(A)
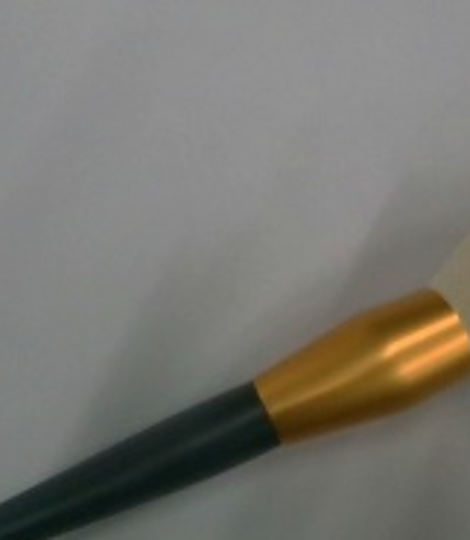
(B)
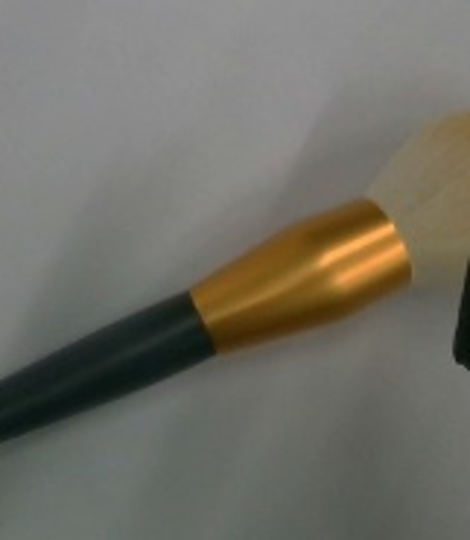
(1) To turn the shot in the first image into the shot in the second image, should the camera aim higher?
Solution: no
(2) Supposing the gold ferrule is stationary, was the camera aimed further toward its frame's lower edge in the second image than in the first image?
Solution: yes
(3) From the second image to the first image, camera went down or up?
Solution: up
